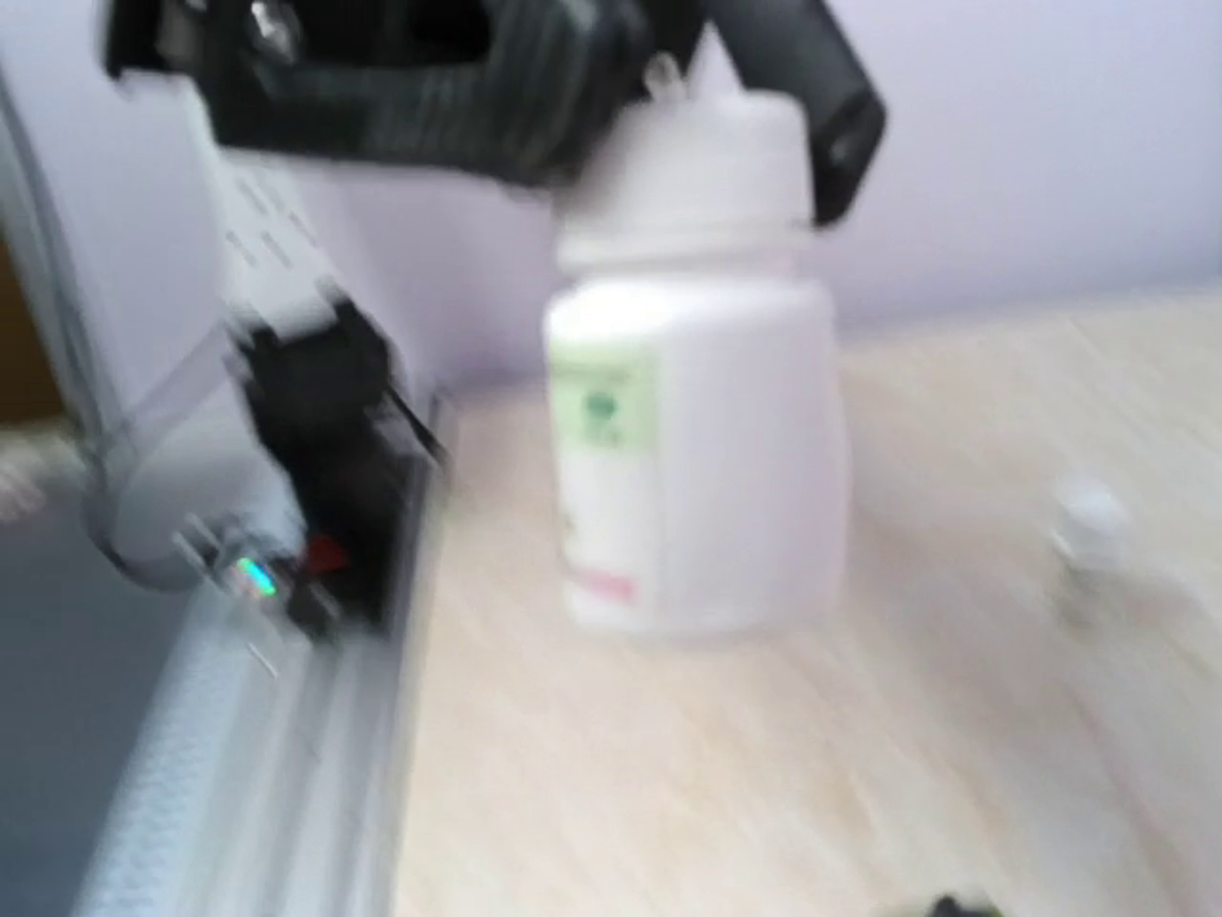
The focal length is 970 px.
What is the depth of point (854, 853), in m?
0.345
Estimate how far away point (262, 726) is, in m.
0.450
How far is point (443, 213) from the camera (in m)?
0.733
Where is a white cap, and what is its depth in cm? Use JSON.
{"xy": [694, 176], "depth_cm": 8.5}
